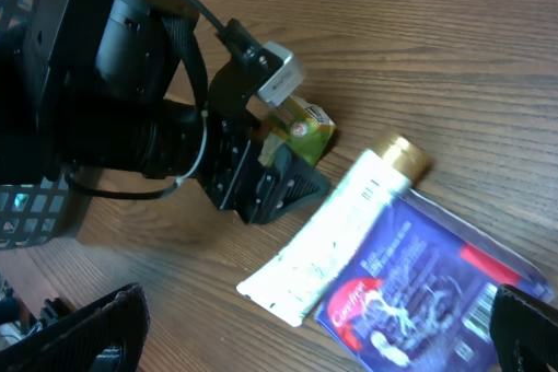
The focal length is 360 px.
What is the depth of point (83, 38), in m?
0.18
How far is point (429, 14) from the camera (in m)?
0.35
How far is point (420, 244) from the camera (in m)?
0.26
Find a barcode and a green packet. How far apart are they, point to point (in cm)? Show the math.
Barcode: at (477, 318), depth ≈ 23.1 cm
Green packet: at (300, 124), depth ≈ 32.9 cm
Offset across the image ≈ 18.6 cm
Depth offset = 32.9 − 23.1 = 9.8 cm
Straight-line distance = √(offset across the image² + depth offset²) = √(18.6² + 9.8²) = 21.0 cm
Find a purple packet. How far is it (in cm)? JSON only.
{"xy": [404, 311], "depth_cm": 25.2}
